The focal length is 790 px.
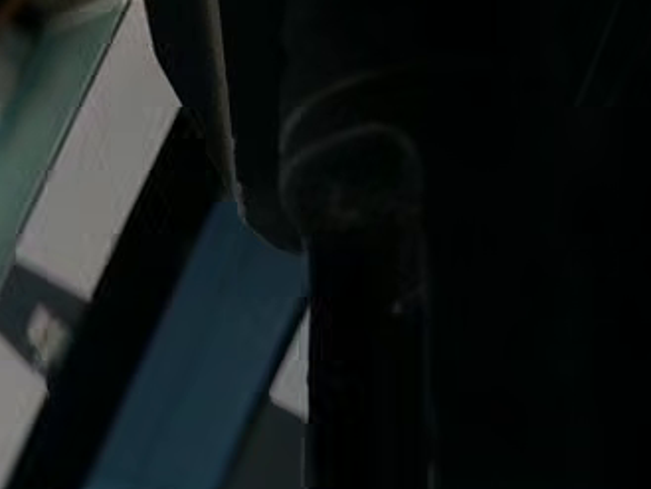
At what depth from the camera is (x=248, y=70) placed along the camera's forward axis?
2.62 inches

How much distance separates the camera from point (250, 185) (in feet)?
0.242

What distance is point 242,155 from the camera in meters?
0.072

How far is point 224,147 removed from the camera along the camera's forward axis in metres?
0.073

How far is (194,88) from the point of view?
0.228 ft

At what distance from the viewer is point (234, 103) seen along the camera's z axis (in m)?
0.069

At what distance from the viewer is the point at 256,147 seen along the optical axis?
7.1 cm
